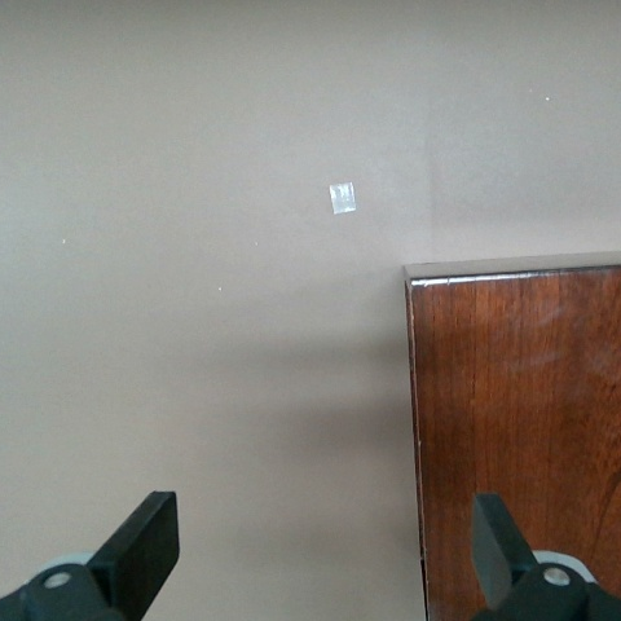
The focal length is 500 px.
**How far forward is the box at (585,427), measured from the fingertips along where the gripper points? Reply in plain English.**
16.8 cm.

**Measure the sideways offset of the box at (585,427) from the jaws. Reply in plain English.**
For the box at (585,427): 16.4 cm to the right.

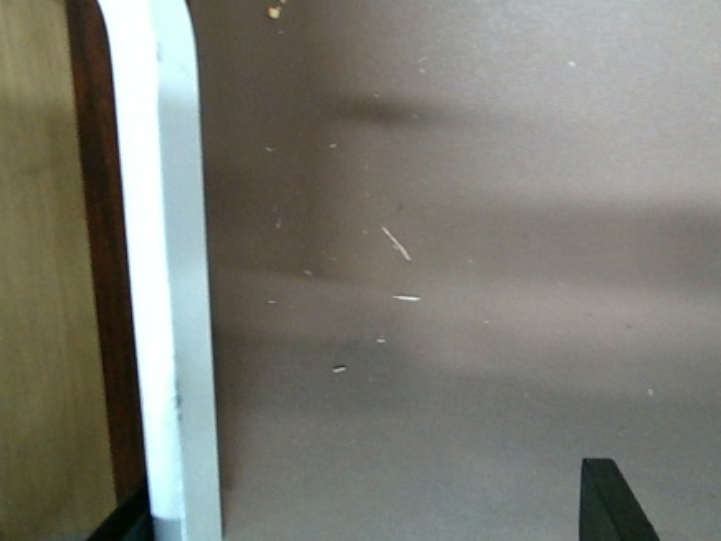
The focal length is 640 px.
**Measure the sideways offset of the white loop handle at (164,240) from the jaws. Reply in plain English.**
For the white loop handle at (164,240): 3.7 cm to the left.

